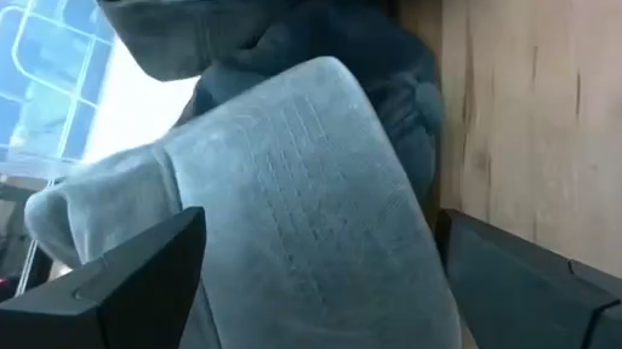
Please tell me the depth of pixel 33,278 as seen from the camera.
around 38.8 centimeters

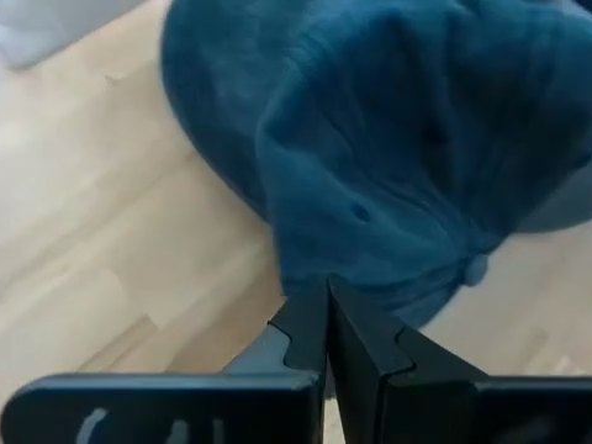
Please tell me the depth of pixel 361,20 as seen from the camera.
around 14.5 centimeters

